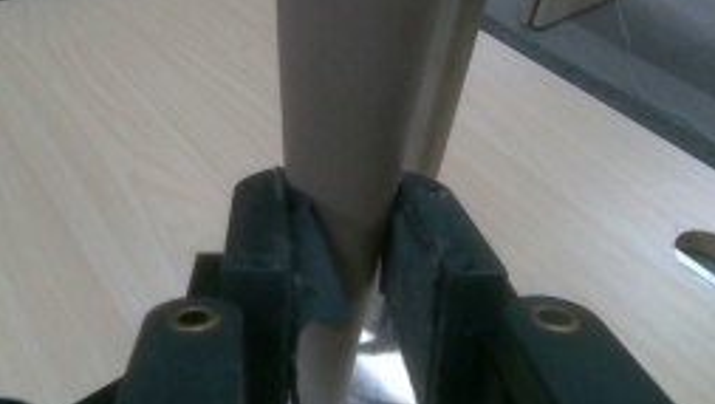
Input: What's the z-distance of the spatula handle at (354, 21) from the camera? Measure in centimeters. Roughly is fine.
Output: 7 cm or so.
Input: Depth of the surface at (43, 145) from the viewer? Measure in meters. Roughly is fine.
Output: The depth is 0.41 m.
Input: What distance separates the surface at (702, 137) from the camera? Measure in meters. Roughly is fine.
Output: The camera is 1.72 m from the surface at (702, 137).
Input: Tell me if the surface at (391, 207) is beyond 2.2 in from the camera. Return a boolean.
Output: true
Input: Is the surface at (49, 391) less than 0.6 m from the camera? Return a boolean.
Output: true
